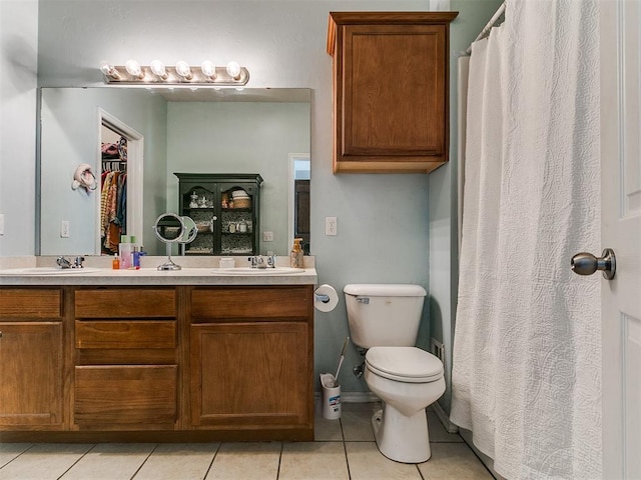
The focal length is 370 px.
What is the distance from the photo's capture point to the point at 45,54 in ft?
7.32

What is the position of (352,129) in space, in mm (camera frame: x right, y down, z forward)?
(164, -577, 1918)

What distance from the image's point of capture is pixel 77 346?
1.68 metres

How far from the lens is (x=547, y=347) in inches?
43.2

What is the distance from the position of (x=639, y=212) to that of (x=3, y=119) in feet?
8.94

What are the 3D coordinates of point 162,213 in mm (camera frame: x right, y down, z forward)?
(-951, -160, 2219)

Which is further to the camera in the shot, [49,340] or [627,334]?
[49,340]

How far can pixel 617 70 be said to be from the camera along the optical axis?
68cm

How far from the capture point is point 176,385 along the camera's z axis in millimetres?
1699

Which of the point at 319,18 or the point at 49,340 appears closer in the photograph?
the point at 49,340

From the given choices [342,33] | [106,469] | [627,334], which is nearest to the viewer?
[627,334]

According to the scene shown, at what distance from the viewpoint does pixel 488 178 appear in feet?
4.89

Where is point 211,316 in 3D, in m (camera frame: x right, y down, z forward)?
(-0.51, 0.36, 1.71)

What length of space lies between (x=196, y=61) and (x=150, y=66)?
0.27 meters

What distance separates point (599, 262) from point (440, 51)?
1589 mm

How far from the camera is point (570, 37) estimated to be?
105cm

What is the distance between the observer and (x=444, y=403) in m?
1.99

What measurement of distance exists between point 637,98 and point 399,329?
158cm

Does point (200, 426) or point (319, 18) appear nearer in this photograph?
point (200, 426)

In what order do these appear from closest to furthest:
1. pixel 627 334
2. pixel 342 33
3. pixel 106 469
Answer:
pixel 627 334 < pixel 106 469 < pixel 342 33

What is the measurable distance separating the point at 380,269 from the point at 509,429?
1.13 meters

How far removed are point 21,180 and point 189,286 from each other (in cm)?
130

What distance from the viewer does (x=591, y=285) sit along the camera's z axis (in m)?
0.98
